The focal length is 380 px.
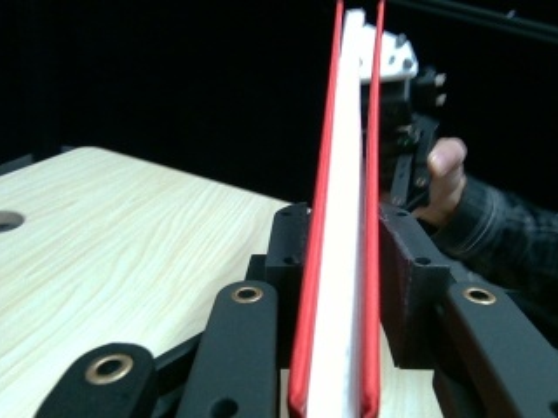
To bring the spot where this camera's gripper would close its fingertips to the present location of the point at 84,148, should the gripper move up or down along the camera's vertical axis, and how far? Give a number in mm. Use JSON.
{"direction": "up", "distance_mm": 109}

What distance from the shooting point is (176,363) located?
0.207 ft

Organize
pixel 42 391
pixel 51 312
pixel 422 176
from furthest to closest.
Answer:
pixel 51 312 → pixel 42 391 → pixel 422 176

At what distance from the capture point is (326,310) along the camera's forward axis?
6.8 centimetres

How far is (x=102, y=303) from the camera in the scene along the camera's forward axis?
0.37m

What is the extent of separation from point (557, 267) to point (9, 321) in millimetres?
520

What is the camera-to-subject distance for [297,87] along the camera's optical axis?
1.15 meters

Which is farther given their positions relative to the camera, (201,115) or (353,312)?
(201,115)

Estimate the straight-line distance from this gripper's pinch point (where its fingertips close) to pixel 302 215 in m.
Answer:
0.01

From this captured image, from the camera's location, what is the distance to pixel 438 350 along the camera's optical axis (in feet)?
0.24

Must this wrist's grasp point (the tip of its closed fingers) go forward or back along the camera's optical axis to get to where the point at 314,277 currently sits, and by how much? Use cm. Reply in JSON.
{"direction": "back", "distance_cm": 4.1}

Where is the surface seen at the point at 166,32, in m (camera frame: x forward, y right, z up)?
(1.277, -0.369, 0.586)

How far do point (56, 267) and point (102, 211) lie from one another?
0.12m

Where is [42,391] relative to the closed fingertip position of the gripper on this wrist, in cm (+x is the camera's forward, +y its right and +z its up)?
(17.2, -18.8, -12.4)

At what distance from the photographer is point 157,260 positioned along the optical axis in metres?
0.44

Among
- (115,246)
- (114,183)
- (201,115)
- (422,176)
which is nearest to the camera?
(422,176)

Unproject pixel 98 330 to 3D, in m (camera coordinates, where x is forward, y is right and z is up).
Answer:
(0.340, -0.156, -0.106)

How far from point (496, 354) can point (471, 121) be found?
3.815 ft

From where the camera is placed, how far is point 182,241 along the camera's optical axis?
1.564 ft

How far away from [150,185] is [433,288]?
1.859 ft

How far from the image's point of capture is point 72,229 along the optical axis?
1.516 feet

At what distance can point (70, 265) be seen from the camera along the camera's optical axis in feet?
1.33

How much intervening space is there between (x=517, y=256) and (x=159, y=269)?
381 millimetres

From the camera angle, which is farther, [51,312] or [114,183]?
[114,183]

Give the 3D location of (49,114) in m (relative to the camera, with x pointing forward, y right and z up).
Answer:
(1.564, -0.906, 0.378)

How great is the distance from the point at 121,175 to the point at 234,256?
25.7 centimetres

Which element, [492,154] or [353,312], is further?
[492,154]
